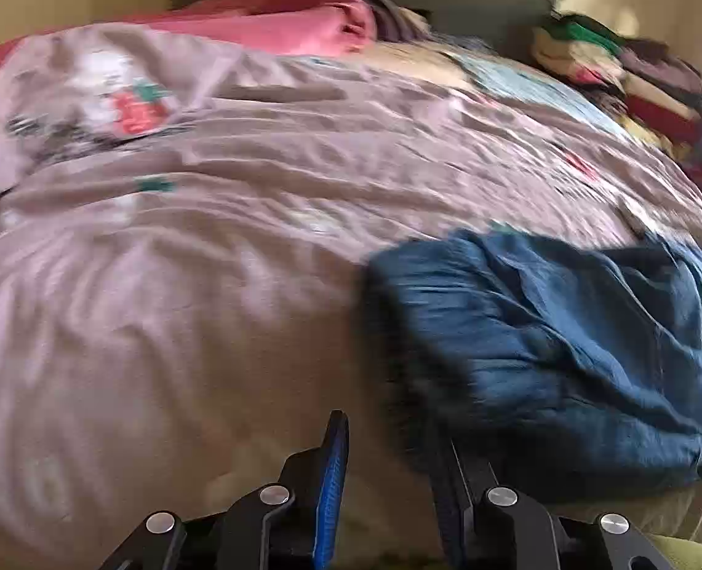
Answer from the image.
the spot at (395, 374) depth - 16.7cm
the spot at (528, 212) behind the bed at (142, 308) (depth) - 12.4cm
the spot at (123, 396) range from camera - 15.2cm
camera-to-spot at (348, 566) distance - 12.7cm
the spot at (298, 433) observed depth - 15.5cm
